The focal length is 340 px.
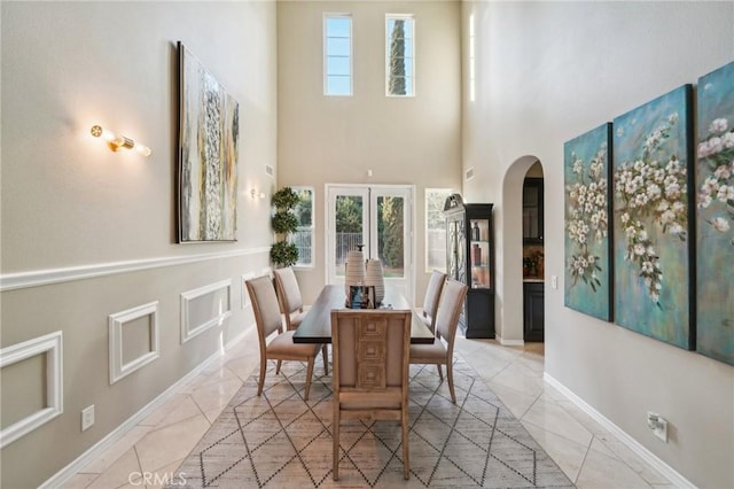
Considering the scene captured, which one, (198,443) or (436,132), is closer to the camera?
(198,443)

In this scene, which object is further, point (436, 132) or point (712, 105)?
point (436, 132)

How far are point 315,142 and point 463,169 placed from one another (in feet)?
9.24

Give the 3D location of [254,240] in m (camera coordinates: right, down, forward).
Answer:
(-1.71, -0.06, 5.15)

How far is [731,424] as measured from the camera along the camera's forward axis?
1.64 meters

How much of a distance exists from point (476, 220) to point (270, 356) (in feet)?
10.8

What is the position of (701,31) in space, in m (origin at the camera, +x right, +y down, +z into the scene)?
(1.76, -1.12, 1.79)

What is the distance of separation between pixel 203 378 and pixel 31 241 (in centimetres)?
210

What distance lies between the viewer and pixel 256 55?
5.23 meters

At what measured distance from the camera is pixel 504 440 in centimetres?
235

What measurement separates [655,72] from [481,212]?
8.91ft

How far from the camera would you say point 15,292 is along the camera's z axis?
166cm

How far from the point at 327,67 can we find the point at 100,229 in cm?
549

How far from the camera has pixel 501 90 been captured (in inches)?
176

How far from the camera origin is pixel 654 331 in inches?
80.6

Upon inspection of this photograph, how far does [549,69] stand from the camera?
3295 millimetres

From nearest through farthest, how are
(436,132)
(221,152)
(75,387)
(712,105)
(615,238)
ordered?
1. (712,105)
2. (75,387)
3. (615,238)
4. (221,152)
5. (436,132)

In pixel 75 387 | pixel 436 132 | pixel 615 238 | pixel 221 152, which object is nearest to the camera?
pixel 75 387

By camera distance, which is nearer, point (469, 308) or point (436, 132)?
point (469, 308)

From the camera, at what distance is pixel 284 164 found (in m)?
6.43

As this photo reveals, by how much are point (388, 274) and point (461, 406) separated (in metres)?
3.89

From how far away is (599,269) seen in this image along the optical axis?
255 centimetres

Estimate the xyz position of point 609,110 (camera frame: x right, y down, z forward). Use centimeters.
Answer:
(177, -98, 249)
